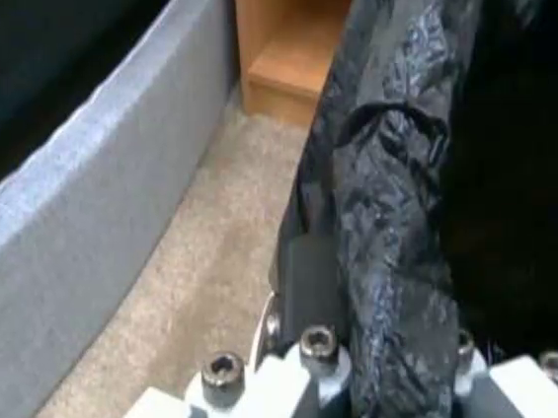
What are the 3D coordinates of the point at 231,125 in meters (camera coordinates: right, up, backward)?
(-0.079, 0.105, -0.817)

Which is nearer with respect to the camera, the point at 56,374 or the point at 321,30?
the point at 56,374

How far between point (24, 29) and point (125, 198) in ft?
0.57

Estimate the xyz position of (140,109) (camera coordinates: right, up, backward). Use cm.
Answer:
(-16.4, 8.8, -58.4)

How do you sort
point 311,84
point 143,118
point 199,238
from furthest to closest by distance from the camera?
1. point 311,84
2. point 199,238
3. point 143,118

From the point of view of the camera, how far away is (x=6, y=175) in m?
0.49

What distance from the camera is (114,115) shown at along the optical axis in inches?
21.70

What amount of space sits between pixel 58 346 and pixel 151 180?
0.19 metres

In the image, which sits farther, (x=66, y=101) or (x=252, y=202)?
(x=252, y=202)

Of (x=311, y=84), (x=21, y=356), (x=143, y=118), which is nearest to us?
(x=21, y=356)

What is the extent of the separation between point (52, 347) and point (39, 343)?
20 mm

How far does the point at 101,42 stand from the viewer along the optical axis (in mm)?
574

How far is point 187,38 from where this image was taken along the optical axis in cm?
66.0

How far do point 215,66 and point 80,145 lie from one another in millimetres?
283

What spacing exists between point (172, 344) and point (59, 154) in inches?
8.09

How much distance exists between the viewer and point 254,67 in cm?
79.9

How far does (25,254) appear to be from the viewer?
0.47m

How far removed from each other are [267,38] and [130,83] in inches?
11.99

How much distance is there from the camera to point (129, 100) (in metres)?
0.57

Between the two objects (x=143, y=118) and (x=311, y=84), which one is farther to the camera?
(x=311, y=84)

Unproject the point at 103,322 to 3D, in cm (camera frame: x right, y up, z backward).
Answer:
(-21.3, -10.4, -59.3)

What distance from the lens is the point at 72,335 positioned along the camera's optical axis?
0.55m

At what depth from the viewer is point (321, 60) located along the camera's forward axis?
31.73 inches
